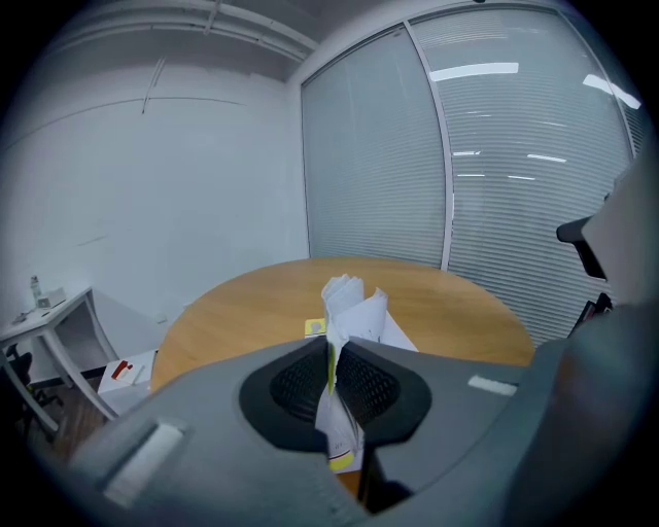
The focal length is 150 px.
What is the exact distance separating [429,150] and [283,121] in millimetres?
1435

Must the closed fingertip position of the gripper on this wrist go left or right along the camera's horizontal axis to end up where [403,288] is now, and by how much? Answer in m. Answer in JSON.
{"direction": "right", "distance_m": 0.232}

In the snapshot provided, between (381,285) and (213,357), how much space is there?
1.632ft

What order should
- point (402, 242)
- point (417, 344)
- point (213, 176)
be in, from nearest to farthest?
point (417, 344) < point (402, 242) < point (213, 176)

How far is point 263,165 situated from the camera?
122.7 centimetres

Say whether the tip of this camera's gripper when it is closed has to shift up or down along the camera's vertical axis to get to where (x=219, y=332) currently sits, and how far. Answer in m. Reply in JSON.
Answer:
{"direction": "down", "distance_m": 0.109}

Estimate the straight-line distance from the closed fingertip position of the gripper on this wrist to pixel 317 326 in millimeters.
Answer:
205

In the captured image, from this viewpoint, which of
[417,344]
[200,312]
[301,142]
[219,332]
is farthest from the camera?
[301,142]

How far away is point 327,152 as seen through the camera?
3.516 feet

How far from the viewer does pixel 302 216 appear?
54.65 inches

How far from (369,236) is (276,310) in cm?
77.5

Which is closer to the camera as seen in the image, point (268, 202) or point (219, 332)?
point (219, 332)

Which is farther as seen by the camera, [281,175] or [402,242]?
[281,175]

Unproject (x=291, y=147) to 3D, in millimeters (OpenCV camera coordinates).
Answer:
(-364, -1085, 1273)

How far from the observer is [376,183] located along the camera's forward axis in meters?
0.87

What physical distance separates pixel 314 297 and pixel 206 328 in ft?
0.97

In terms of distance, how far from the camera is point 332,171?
108.5 cm

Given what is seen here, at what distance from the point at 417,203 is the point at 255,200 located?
4.112ft

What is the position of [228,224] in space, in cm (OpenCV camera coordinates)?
(-85.0, -30.1, 114.6)

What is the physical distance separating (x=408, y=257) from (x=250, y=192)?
1.34 metres

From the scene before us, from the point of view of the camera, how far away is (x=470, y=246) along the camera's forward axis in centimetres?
58.7

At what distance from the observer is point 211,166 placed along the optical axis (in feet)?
3.23

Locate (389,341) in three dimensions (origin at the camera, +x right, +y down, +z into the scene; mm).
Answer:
(104, 140, 243)

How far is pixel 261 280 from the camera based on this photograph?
0.60m

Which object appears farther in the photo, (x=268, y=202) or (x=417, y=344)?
(x=268, y=202)

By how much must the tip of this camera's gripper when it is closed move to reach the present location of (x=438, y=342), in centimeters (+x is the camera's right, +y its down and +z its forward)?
(20.0, 10.3, 13.4)

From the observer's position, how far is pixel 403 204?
0.79 meters
